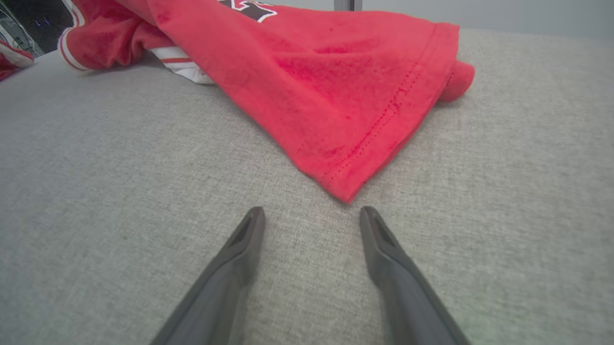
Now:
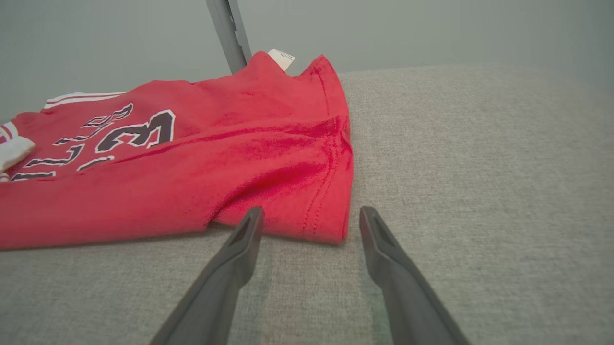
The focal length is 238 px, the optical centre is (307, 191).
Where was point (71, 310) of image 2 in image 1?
[269, 170]
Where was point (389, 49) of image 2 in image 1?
[521, 25]
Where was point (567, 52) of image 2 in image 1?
out of view
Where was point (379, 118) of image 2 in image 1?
[561, 69]
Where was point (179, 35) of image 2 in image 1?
out of view
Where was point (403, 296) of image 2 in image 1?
on the gripper
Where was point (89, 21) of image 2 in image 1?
out of view
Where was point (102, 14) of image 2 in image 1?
out of view
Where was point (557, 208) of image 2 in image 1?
out of view
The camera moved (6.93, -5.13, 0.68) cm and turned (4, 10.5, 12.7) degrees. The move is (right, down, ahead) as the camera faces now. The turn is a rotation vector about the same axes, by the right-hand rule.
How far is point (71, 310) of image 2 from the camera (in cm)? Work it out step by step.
Match in image 1: (269, 170)
Lens distortion: too large to triangulate
Depth by eye ≈ 10.5 cm
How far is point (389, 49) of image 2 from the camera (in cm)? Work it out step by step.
Match in image 1: (521, 25)
Lens distortion: too large to triangulate
Depth by eye ≈ 50.2 cm
